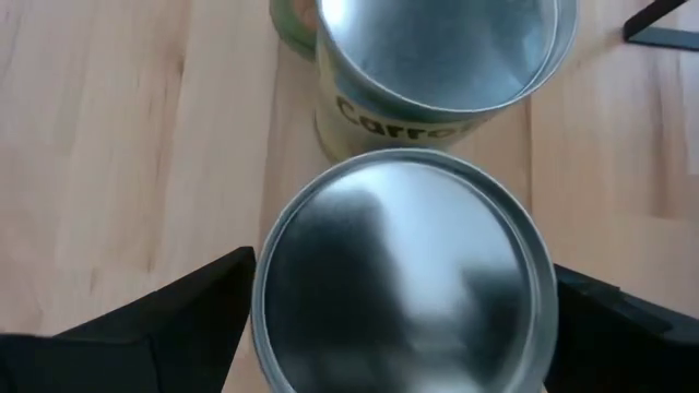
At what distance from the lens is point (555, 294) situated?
77 mm

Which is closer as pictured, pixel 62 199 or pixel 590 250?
pixel 62 199

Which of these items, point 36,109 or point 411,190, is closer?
point 411,190

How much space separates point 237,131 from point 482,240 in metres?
0.135

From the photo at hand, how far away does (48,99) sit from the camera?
6.61 inches

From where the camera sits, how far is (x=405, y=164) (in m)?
0.080

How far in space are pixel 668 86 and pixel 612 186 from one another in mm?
72

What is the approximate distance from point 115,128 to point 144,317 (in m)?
0.142

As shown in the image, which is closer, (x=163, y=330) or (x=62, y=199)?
(x=163, y=330)

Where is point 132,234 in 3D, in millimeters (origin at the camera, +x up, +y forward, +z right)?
(-16, 163, -100)

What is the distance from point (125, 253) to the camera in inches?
6.37

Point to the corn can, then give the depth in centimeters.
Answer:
(437, 66), 8.7 centimeters

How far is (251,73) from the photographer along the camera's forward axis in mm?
180

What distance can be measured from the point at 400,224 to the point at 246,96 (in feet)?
0.429

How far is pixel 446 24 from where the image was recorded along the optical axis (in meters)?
0.090

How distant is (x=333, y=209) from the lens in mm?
77

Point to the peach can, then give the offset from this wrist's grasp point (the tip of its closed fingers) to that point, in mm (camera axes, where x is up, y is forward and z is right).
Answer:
(403, 295), offset (-2, -34, 1)

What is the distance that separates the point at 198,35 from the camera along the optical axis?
0.180 metres

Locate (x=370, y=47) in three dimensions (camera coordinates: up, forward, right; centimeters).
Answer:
(3.7, 8.7, 0.6)
